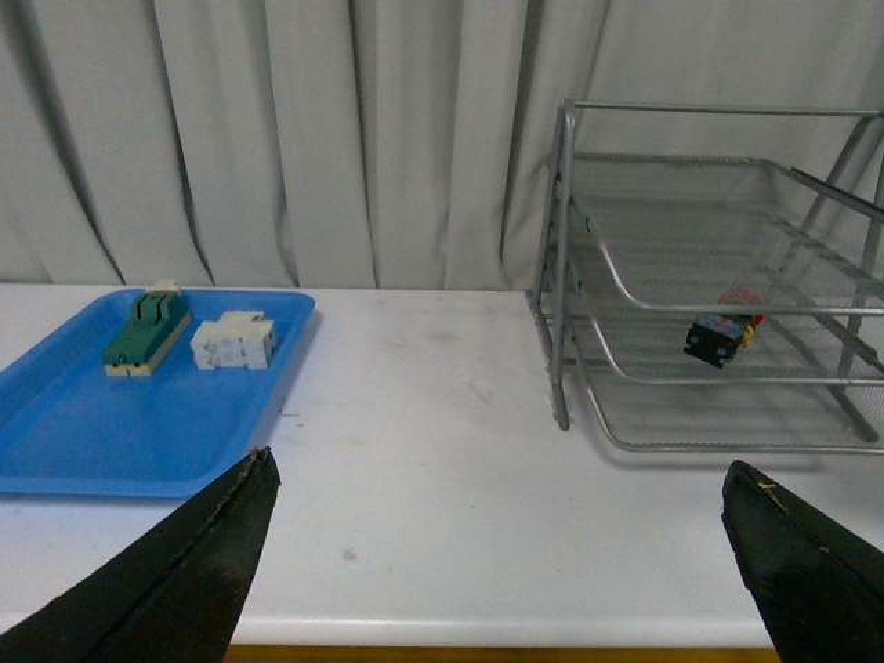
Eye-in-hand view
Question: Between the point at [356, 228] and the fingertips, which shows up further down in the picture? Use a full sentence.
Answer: In the picture, the fingertips appear further down.

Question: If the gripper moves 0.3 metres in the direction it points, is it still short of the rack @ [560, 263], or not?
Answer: yes

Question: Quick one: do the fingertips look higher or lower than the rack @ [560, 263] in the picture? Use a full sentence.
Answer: In the picture, the fingertips appear lower than the rack @ [560, 263].

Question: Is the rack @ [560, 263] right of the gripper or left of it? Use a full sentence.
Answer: Relative to my fingers, the rack @ [560, 263] is on my right.

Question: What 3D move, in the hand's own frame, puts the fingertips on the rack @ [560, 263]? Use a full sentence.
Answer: You'd move 0.102 metres to the right, 0.125 metres down and 0.400 metres forward.

